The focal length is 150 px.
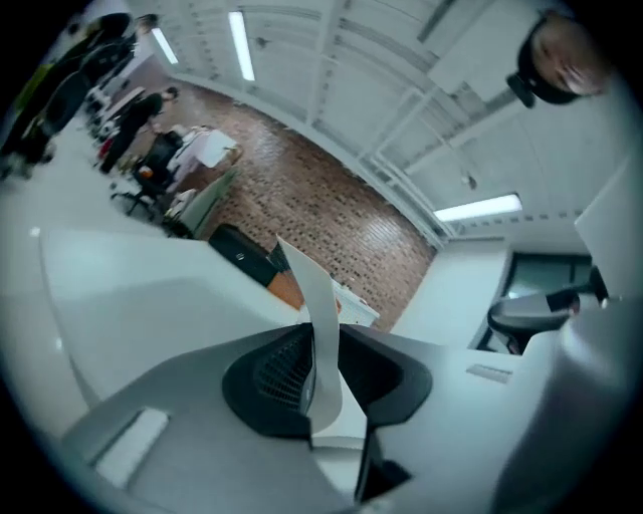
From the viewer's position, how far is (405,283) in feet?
8.00

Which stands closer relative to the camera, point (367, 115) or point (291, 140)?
point (367, 115)

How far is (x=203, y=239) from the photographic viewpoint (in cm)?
190.8

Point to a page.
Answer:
[303, 277]

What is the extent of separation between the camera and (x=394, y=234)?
237.3 cm

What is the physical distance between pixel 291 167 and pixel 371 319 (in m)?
2.47

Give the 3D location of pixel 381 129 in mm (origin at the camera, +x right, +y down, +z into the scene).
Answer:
(651, -1402, 1343)

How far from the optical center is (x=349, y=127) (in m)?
1.91

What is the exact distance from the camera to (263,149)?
2006 millimetres

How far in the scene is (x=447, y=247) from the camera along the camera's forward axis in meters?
2.36

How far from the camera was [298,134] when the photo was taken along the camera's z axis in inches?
81.86

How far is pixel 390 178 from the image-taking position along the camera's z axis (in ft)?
7.35

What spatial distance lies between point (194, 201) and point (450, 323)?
3.57 m

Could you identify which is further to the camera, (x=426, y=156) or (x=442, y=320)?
(x=442, y=320)

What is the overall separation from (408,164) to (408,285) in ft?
6.55

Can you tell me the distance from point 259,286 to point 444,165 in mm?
2374

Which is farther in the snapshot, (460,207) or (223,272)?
(460,207)

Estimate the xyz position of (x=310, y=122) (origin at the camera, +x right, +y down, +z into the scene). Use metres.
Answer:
(-0.196, -2.160, 2.021)
